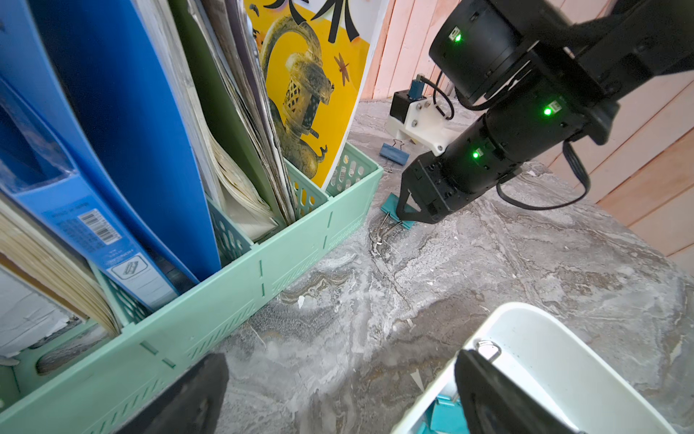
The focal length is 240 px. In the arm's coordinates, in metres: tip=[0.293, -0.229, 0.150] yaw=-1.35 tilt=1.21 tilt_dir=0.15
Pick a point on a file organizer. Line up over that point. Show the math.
File organizer: pixel (80, 400)
Spot straight below the gripper: (310, 409)
Error right in the image ≈ -0.127 m
Error up in the image ≈ -0.005 m (as if seen from straight overhead; perspective puts the point's pixel above the landing spot)
Image right, in the arm's axes = (cos(yaw), sin(yaw)) = (cos(-1.35), sin(-1.35)) = (0.219, -0.976)
Image up, in the arm's axes = (-sin(yaw), cos(yaw)) = (0.976, 0.219)
Move = error right × image right + error up × image up = -0.127 × (0.219, -0.976) + (-0.005) × (0.976, 0.219) = (-0.033, 0.123) m
Target = tip + move = (0.293, -0.229) + (-0.033, 0.123) = (0.260, -0.106) m
Length of the move = √((-0.033)² + 0.123²) = 0.127 m
Lined up before the move (within 0.02 m)? 0.127 ≥ 0.02, so no
